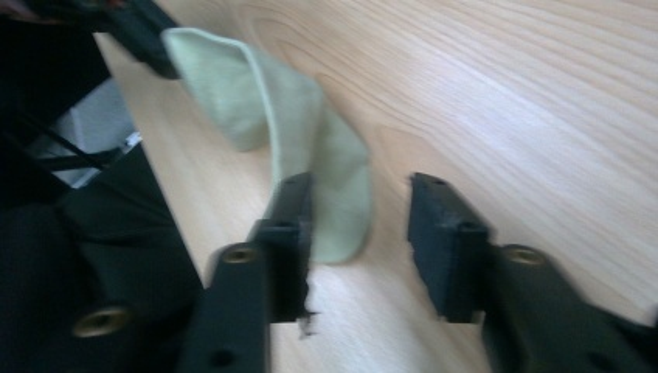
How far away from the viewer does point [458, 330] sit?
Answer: 130 millimetres.
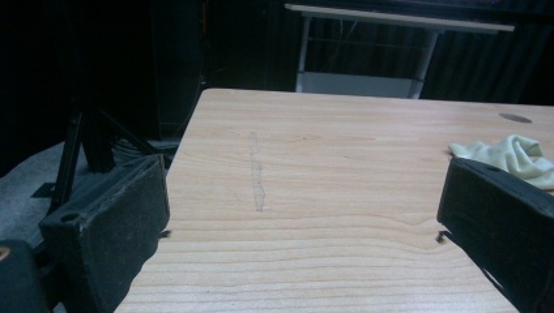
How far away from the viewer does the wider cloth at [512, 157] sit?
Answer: 286 millimetres.
